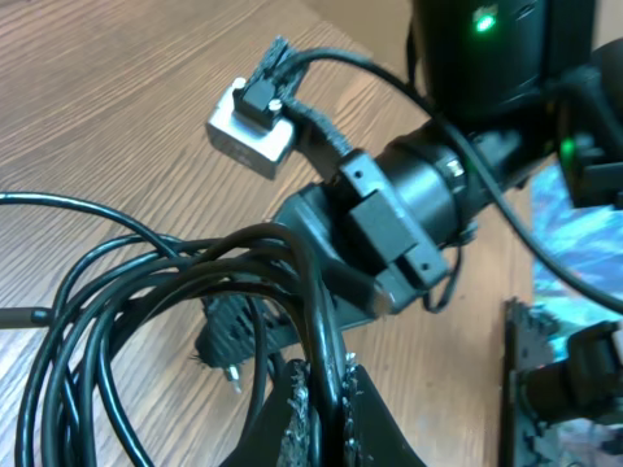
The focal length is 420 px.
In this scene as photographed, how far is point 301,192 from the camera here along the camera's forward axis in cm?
18.5

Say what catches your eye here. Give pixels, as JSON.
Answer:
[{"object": "two-pin plug", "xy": [16, 317]}]

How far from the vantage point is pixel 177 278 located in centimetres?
14.7

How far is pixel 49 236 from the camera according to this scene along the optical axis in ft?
1.247

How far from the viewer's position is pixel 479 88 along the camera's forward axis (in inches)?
7.15

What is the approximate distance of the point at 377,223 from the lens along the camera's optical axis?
6.56 inches

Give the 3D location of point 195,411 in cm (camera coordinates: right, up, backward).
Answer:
(-9.7, -14.9, -35.6)

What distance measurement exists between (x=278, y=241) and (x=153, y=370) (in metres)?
0.287

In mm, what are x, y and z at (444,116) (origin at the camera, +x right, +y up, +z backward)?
(65, 57, -203)

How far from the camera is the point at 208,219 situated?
0.462 metres

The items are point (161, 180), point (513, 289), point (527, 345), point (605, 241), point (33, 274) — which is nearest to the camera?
point (33, 274)

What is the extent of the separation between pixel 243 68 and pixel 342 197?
516 mm

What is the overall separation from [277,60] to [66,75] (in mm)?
390

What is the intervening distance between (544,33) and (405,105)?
0.653 metres

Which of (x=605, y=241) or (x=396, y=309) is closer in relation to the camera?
(x=396, y=309)

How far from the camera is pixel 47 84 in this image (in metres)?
0.462

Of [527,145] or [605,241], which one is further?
[605,241]

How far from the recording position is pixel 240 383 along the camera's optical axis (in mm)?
384
